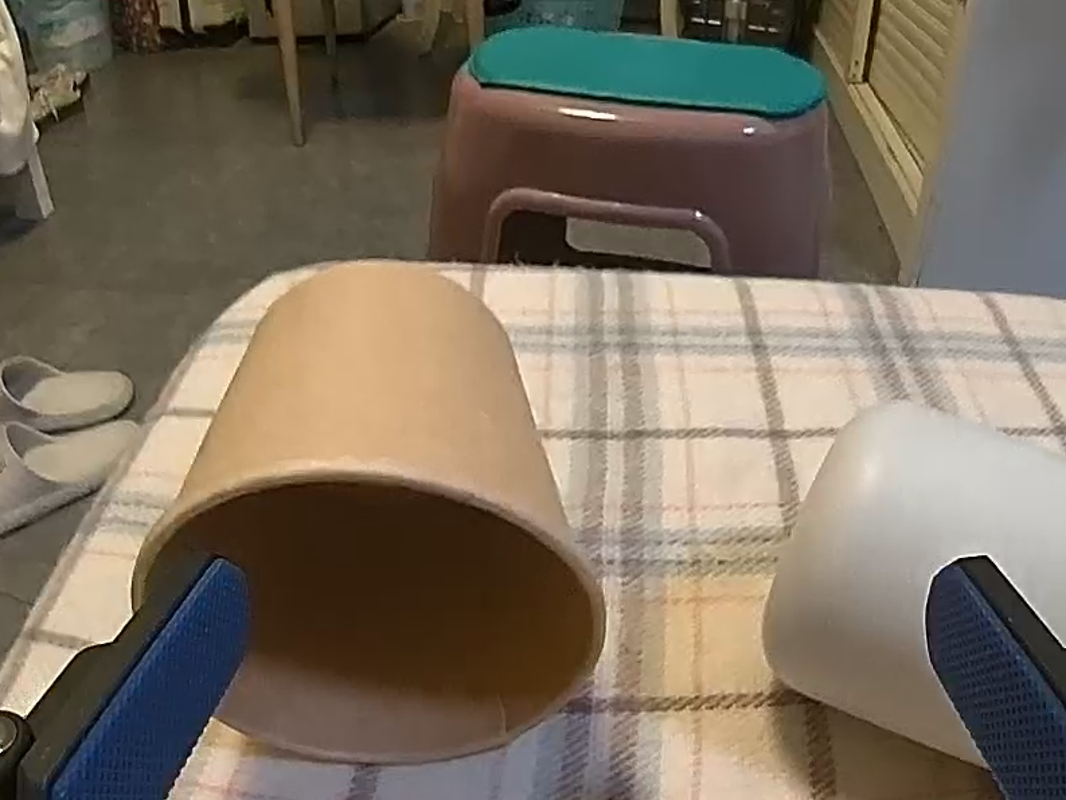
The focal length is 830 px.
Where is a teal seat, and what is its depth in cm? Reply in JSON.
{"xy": [559, 62], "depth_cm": 69.4}
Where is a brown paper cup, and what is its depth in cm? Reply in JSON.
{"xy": [373, 475], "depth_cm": 12.0}
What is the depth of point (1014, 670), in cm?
8.1
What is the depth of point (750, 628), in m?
0.193
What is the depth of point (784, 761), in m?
0.163
